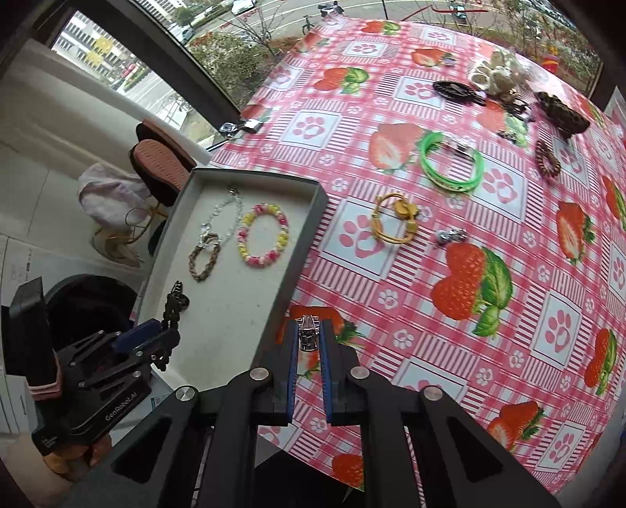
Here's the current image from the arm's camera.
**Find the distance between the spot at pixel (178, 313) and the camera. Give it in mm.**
Somewhere near 210 mm.

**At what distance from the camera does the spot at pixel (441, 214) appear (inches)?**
8.6 in or so.

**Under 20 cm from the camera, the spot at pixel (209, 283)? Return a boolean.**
false

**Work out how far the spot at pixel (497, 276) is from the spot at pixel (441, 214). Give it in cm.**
Roughly 8.8 cm in a straight line.

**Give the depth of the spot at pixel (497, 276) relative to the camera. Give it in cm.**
Looks like 18.5 cm.

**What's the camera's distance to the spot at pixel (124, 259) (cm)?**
59.5 cm, roughly.

